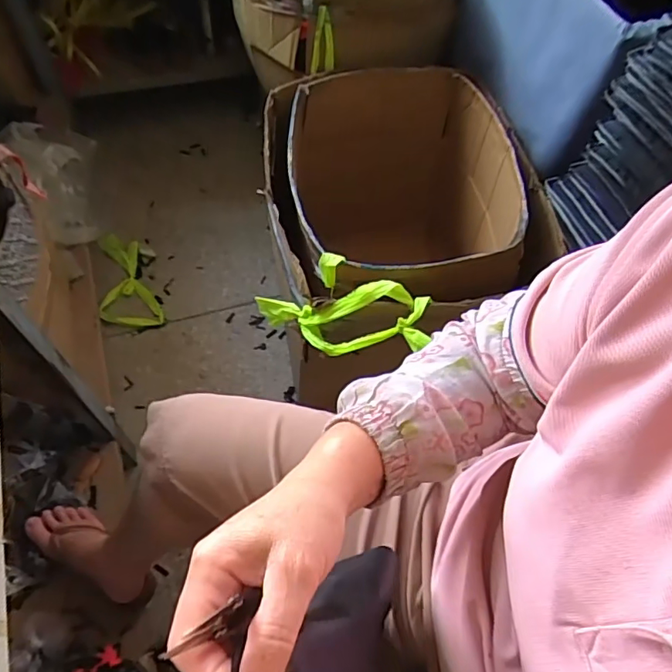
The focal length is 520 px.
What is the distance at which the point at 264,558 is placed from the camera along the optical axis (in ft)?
0.867

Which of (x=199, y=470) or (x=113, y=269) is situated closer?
(x=199, y=470)

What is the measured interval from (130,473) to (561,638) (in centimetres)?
101.5

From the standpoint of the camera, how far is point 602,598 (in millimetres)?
257

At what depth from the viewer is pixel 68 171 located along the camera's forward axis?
49.73 inches

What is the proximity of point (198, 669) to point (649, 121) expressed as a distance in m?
0.848

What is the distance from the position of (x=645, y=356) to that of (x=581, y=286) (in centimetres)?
7.2

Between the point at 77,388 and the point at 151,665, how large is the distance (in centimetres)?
42.5

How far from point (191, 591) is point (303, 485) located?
0.252 ft

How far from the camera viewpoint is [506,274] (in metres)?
0.902

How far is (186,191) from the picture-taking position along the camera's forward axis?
155.6 centimetres

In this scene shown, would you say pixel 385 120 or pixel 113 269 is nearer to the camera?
pixel 385 120

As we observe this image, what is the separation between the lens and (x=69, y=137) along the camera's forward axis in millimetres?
1353

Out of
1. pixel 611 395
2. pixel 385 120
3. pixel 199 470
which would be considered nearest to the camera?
pixel 611 395

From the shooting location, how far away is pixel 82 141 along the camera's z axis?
4.417 feet

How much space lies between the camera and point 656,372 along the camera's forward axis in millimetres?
234

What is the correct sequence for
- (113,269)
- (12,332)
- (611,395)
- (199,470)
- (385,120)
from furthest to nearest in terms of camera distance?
(113,269), (385,120), (12,332), (199,470), (611,395)

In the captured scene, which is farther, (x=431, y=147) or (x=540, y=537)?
(x=431, y=147)

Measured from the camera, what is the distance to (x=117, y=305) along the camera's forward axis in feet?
4.333

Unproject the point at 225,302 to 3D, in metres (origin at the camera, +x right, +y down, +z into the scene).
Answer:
(-0.296, -0.090, 1.391)

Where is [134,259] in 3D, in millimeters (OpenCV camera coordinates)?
(-542, -204, 1398)

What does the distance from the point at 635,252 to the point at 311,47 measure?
1.023 meters

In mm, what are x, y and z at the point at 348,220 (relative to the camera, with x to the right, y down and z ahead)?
(34, -304, 1373)
